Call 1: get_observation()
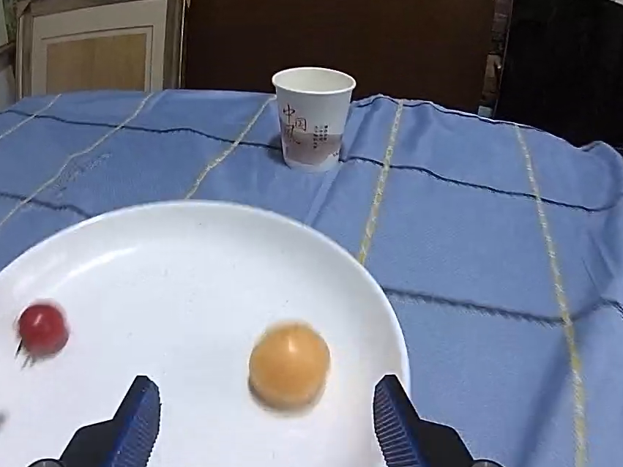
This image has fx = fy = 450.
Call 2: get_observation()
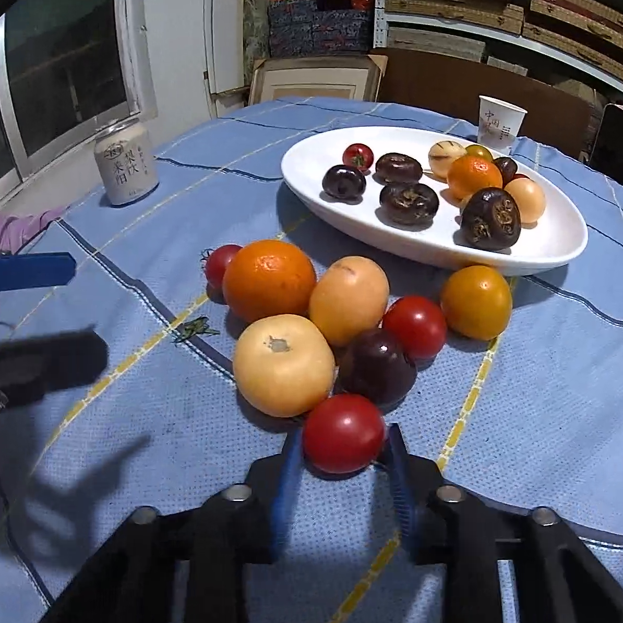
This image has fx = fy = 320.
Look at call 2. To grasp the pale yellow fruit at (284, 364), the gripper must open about 4.0 centimetres.
